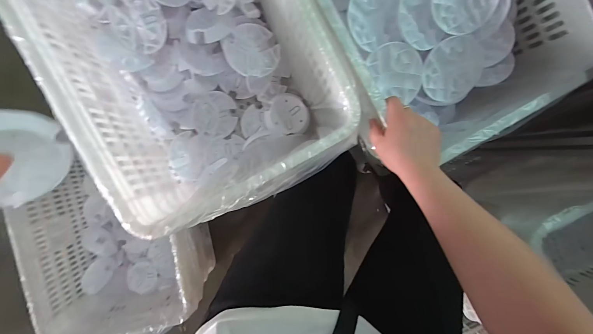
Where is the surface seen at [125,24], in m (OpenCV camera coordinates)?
(-0.322, -0.269, 0.537)

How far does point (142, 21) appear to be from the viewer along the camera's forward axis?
0.532 metres

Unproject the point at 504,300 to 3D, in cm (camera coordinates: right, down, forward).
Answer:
(19.0, 12.2, 26.0)

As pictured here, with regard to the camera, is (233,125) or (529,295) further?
(233,125)

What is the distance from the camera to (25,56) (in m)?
0.371

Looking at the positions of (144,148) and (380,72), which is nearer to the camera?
(380,72)

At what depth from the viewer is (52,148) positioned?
0.333m

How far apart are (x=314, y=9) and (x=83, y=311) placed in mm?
951

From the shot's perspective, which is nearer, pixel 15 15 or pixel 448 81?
pixel 15 15

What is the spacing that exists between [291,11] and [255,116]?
0.919 feet

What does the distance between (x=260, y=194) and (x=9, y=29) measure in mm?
395

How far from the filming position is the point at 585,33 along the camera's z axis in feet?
1.407

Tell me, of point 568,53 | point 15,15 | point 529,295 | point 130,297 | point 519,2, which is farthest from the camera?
point 130,297

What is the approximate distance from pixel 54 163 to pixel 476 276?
48.8 cm

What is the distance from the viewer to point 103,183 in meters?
0.382

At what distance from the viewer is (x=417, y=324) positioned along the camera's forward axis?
1.391 ft

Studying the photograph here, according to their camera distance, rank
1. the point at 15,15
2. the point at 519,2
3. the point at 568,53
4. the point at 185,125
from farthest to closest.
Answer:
the point at 185,125 > the point at 519,2 > the point at 568,53 > the point at 15,15

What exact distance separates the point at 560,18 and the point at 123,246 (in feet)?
3.700

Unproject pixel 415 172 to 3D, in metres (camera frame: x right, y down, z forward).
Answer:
(0.156, 0.007, 0.371)

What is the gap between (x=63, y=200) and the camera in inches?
31.84

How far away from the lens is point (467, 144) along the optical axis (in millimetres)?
411

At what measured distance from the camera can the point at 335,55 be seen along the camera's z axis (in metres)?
0.395

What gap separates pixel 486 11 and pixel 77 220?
111.1 cm
